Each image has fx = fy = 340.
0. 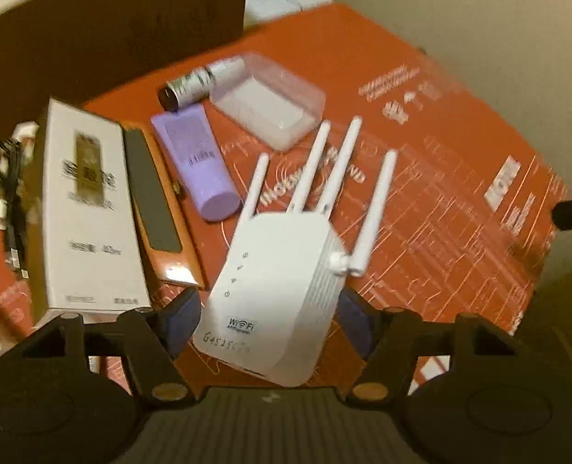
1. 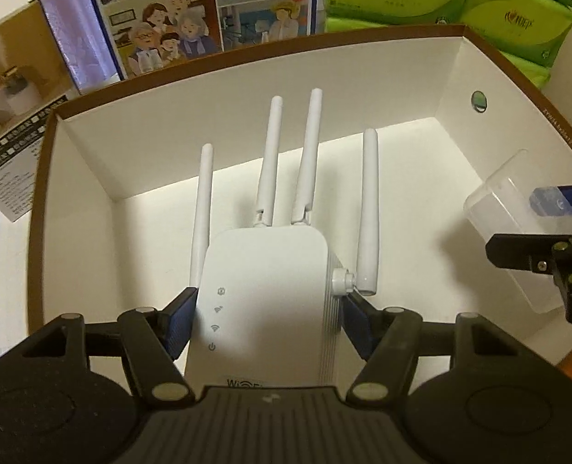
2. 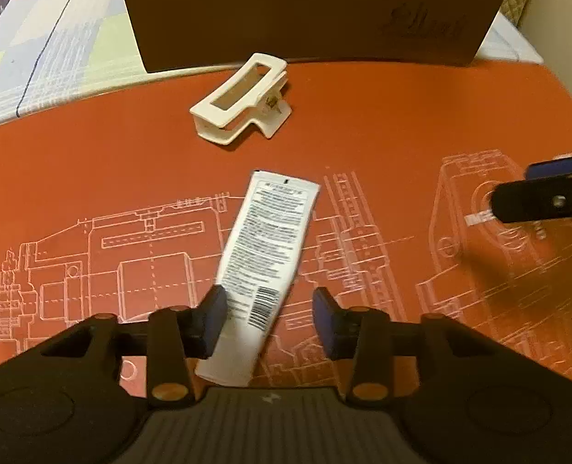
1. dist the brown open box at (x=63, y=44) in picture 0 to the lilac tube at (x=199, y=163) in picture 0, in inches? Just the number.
6.1
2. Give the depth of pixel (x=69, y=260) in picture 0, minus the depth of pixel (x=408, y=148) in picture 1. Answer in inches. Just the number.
-6.6
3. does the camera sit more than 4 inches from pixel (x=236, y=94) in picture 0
yes
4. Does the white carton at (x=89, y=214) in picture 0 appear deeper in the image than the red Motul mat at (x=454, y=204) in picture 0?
no
